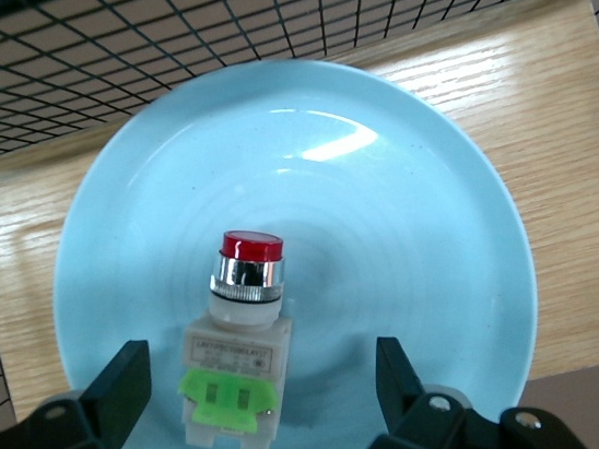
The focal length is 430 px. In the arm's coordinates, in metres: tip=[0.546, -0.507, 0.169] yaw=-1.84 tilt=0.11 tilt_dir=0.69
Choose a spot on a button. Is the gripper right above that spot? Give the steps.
Button: pixel (244, 345)
Where the gripper would land: (264, 351)
Offset right in the image: about -0.004 m
Offset up in the image: about 0.008 m
Image right, in the arm's axes = (cos(yaw), sin(yaw)) = (cos(-1.84), sin(-1.84)) = (-0.266, -0.964)
Image up, in the arm's axes = (-sin(yaw), cos(yaw)) = (0.964, -0.266)
Move = offset right * image right + offset up * image up = -0.004 * (-0.266, -0.964) + 0.008 * (0.964, -0.266) = (0.009, 0.002) m
Target = tip + move = (0.546, -0.507) + (0.009, 0.002) = (0.555, -0.505) m
Distance to move = sqrt(0.009^2 + 0.002^2) = 0.009 m
Lined up (within 0.02 m)? 0.009 < 0.02, so yes
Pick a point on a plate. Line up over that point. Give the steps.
Plate: pixel (397, 209)
Where the gripper would land: (264, 351)
Offset right in the image: about 0.054 m
Offset up in the image: about 0.054 m
Image right, in the arm's axes = (cos(yaw), sin(yaw)) = (cos(-1.84), sin(-1.84)) = (-0.266, -0.964)
Image up, in the arm's axes = (-sin(yaw), cos(yaw)) = (0.964, -0.266)
Move = offset right * image right + offset up * image up = 0.054 * (-0.266, -0.964) + 0.054 * (0.964, -0.266) = (0.038, -0.066) m
Target = tip + move = (0.546, -0.507) + (0.038, -0.066) = (0.584, -0.573) m
Distance to move = sqrt(0.038^2 + (-0.066)^2) = 0.076 m
Lined up to begin with (within 0.02 m)? 0.076 >= 0.02, so no
